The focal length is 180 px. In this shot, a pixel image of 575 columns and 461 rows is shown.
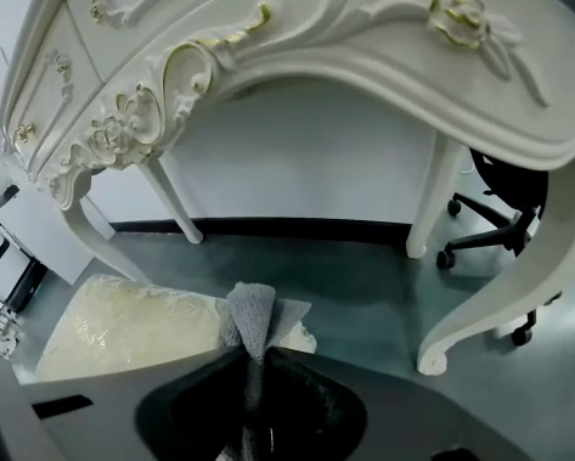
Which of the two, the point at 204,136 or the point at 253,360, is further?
the point at 204,136

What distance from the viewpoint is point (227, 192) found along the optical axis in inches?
27.92

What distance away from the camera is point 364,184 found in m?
0.571

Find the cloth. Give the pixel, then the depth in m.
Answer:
(252, 308), 0.101 m

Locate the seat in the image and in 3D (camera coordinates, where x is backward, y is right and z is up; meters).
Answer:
(130, 319), at (-0.123, -0.148, -0.082)

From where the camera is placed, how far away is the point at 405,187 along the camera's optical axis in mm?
538

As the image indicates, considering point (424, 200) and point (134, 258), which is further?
point (134, 258)

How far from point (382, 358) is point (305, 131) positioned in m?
0.660

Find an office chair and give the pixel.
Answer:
(517, 186)

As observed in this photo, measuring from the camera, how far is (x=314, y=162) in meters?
0.562

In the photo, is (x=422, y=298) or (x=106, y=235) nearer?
(x=422, y=298)

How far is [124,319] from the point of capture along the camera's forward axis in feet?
0.405

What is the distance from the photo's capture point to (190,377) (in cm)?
5.3

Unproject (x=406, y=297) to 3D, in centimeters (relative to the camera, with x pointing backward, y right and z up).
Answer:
(-52.3, 38.9, -20.1)

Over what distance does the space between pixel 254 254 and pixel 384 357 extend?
1.930 feet

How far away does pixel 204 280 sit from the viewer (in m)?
0.702

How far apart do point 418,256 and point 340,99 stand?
56.5cm

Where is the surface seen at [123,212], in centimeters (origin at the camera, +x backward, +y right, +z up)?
(-96.8, -110.5, 16.2)

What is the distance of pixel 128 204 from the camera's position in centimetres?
90.2

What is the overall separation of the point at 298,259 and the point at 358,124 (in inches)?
19.13
